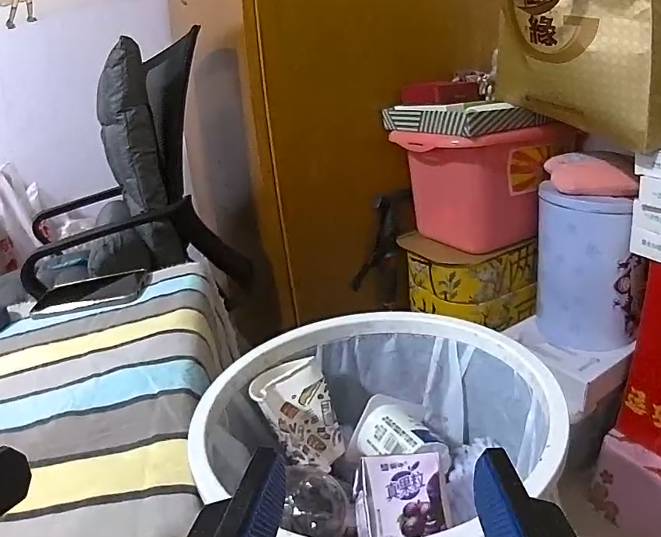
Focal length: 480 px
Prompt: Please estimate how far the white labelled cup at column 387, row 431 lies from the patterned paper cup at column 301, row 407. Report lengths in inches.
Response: 3 inches

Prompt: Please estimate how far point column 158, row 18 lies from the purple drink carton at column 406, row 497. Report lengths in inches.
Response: 60 inches

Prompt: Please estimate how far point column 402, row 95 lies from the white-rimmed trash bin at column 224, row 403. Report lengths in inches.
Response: 27 inches

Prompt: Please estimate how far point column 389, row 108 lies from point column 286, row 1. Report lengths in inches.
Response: 10 inches

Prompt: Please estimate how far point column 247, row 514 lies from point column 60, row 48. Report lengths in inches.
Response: 61 inches

